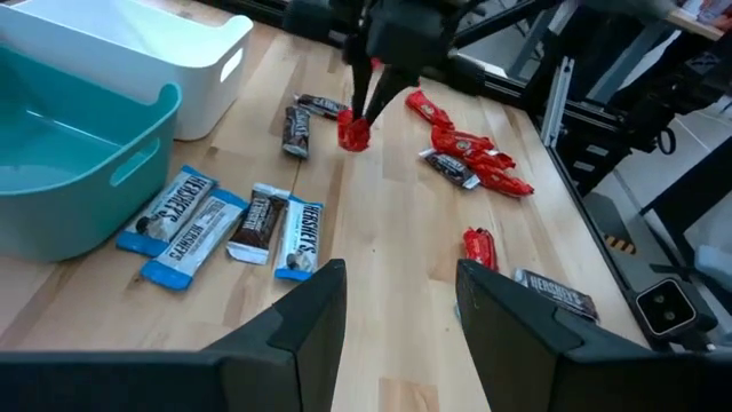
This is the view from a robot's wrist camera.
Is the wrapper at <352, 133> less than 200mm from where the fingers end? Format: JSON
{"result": false}
